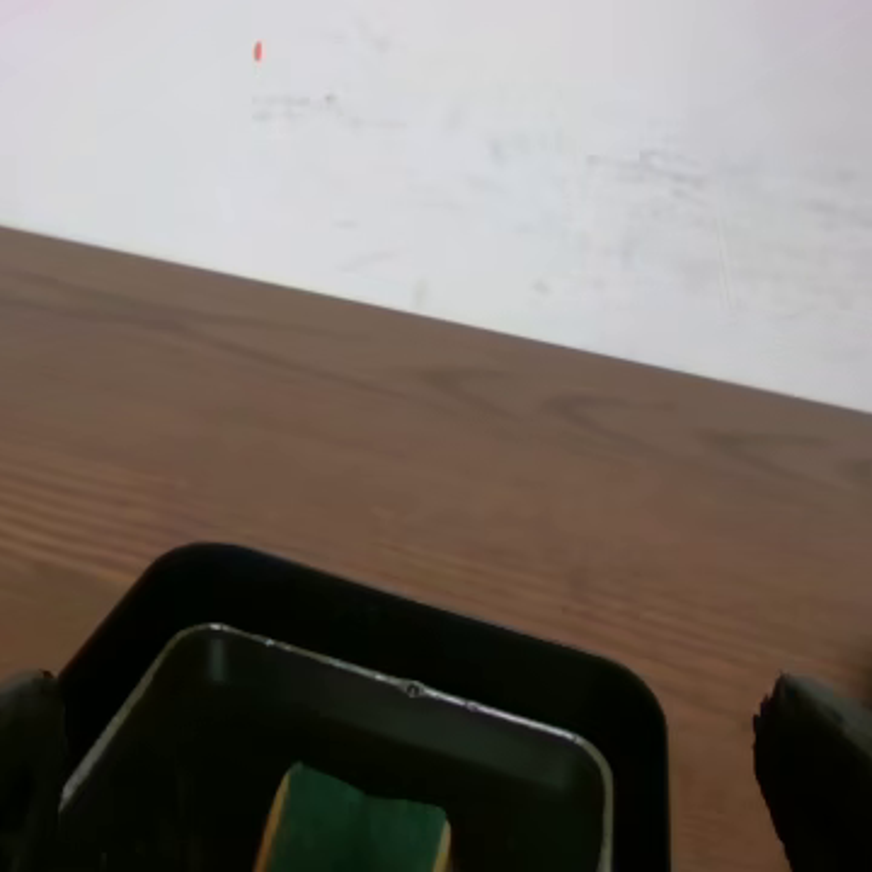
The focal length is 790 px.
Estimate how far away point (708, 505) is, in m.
0.458
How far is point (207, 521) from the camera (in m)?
0.371
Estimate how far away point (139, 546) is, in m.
0.350
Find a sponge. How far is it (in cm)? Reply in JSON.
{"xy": [340, 832], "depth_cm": 22.2}
